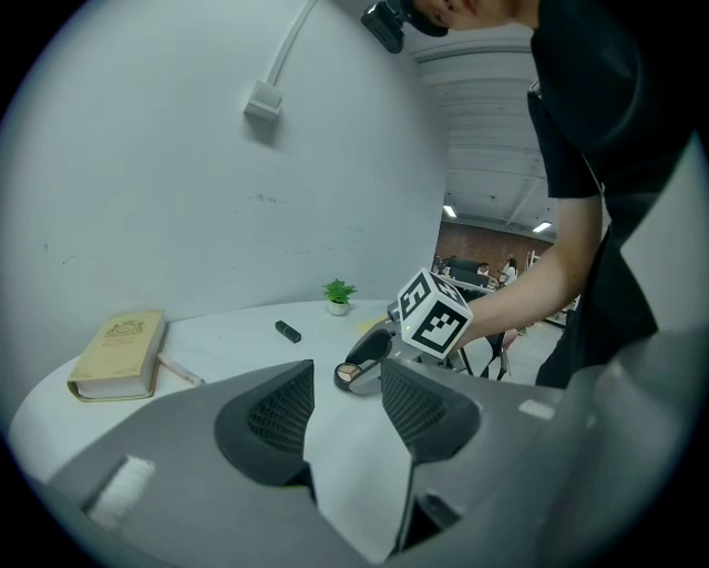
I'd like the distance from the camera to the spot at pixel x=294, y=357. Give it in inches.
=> Estimated at 11.9 in.
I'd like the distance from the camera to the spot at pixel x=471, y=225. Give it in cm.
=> 444.4 cm.
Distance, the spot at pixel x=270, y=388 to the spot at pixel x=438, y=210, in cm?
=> Around 209.5 cm.
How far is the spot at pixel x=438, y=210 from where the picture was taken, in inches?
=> Looks like 66.2 in.
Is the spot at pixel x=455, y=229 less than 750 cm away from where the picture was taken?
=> Yes.
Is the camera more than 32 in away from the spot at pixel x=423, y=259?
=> Yes.
